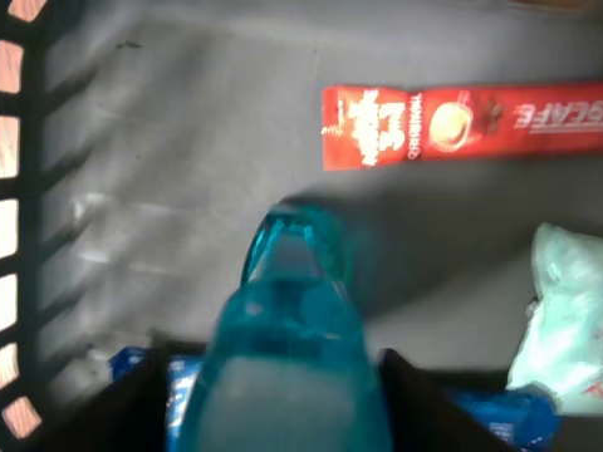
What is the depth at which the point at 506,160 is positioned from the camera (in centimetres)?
17.9

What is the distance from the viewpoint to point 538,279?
185 millimetres

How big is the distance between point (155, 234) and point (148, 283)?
1.00 inches

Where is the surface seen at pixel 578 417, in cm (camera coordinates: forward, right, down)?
(19.5, 12.6, 8.8)

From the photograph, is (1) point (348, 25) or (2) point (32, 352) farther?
(2) point (32, 352)

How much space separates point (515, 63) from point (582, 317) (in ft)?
0.35

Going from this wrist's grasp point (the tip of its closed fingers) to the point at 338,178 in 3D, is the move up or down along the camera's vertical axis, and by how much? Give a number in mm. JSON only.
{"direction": "up", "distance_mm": 55}

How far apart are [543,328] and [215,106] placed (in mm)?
172

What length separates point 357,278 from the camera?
19.2 cm

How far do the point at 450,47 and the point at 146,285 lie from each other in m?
0.17

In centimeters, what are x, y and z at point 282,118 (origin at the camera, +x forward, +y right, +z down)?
(17.9, -0.9, -4.7)

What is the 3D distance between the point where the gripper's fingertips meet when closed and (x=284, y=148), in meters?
0.11

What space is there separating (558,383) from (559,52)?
0.14 m

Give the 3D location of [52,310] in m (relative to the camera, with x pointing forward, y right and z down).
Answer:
(0.197, -0.127, 0.043)

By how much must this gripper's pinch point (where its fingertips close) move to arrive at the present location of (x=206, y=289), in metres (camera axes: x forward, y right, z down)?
(0.101, -0.038, -0.003)

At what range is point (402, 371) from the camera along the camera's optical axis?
0.08m

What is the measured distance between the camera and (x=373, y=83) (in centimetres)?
17.4

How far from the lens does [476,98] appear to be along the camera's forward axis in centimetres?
17.0

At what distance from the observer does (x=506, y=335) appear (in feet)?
0.64

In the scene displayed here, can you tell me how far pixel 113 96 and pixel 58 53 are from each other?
2.9cm

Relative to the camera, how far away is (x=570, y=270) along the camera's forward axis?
17.6cm

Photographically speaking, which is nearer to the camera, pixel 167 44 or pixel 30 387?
pixel 167 44

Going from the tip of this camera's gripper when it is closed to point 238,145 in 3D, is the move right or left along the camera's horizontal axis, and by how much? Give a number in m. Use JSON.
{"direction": "left", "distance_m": 0.020}

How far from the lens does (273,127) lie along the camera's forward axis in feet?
0.59
